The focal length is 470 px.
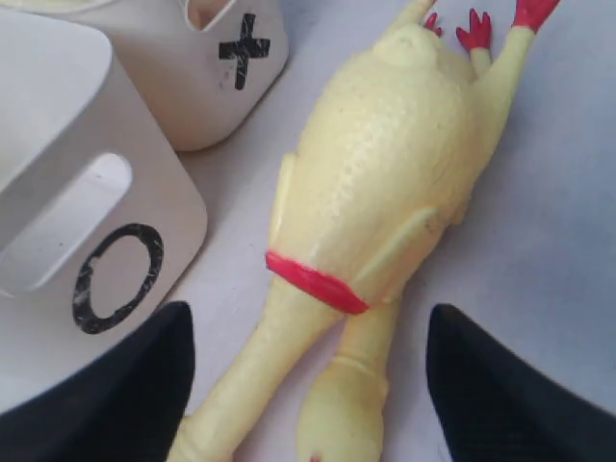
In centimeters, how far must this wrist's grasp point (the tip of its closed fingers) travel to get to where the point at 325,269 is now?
8.3

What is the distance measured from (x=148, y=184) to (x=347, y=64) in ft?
0.417

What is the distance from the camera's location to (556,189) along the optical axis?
0.958 ft

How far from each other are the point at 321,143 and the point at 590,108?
219 mm

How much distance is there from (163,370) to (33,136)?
400mm

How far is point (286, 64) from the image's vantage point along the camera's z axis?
43.3cm

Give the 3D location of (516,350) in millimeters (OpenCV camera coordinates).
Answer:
(107, 72, 244)

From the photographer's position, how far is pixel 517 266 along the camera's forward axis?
10.61 inches

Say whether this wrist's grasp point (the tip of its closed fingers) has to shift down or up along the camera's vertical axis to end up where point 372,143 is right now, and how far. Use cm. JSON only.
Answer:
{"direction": "up", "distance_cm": 5.9}

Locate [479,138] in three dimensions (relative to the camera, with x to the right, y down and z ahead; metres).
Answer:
(0.079, -0.033, 0.218)

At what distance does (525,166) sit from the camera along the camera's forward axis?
30.7 centimetres

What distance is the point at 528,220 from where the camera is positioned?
284 millimetres

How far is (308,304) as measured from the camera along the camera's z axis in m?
0.207

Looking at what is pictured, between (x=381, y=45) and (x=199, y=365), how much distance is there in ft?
0.670

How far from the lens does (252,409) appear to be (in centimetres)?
21.2

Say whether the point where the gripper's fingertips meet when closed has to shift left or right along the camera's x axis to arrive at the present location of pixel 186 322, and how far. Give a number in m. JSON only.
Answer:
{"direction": "left", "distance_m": 0.030}

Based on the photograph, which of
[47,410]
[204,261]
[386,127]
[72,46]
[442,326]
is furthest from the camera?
[204,261]

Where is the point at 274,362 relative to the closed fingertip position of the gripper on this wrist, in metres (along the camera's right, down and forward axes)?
(-0.016, 0.036, 0.092)

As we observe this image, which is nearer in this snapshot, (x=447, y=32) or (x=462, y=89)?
(x=462, y=89)

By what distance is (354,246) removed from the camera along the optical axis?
0.201 metres

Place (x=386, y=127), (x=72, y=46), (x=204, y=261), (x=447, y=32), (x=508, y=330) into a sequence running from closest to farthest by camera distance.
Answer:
(x=386, y=127) → (x=508, y=330) → (x=72, y=46) → (x=204, y=261) → (x=447, y=32)

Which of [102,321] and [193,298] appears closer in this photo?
[102,321]

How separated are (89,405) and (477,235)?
0.835ft

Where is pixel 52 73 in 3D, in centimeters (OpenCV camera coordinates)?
(-17.7, -9.5, 33.2)

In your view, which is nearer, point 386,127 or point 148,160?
point 386,127

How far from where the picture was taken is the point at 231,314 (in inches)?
11.68

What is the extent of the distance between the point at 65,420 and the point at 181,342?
0.129 ft
